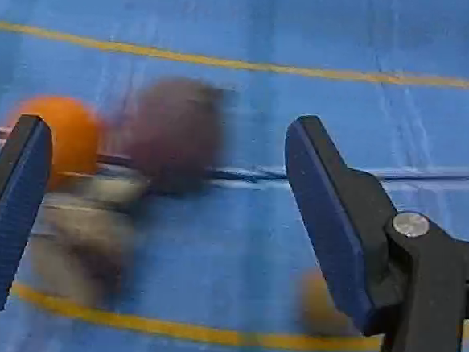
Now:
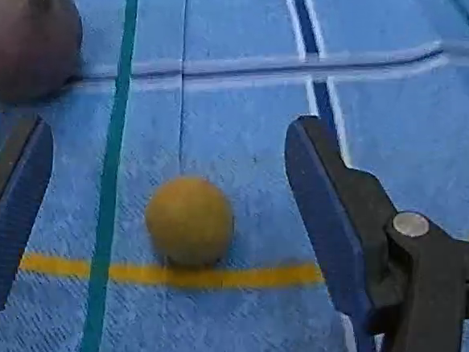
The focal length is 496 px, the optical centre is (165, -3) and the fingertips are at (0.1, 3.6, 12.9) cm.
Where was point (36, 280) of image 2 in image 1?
[193, 347]
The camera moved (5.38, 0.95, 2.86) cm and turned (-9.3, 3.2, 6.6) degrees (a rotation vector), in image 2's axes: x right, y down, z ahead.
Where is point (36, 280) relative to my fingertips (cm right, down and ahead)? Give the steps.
In image 1: (193, 347)
Lens distortion: too large to triangulate
Estimated depth ≈ 13.2 cm
Right of the camera ≈ -4.0 cm
Down from the camera ≈ 8.8 cm
Offset = (right, down, depth) - fingertips = (-4.0, 8.8, 13.2) - (0.1, 3.6, 12.9) = (-4.1, 5.2, 0.3) cm
Between the fingers? no
